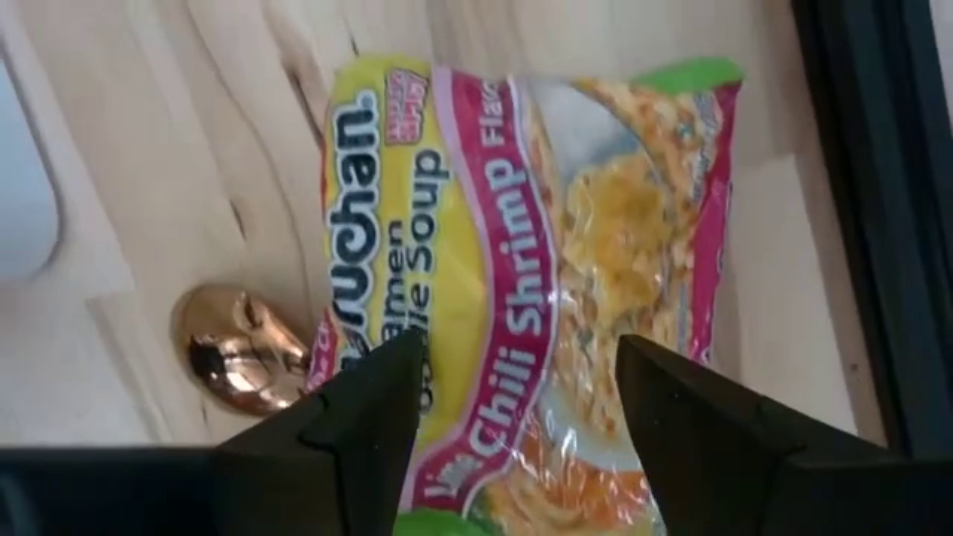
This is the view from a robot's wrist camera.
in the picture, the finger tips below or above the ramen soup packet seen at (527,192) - below
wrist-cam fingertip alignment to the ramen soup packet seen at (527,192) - 0 centimeters right / 3 centimeters up
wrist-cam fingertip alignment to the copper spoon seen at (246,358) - 9 centimeters left / 3 centimeters down
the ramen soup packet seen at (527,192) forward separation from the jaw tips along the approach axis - 2 centimeters
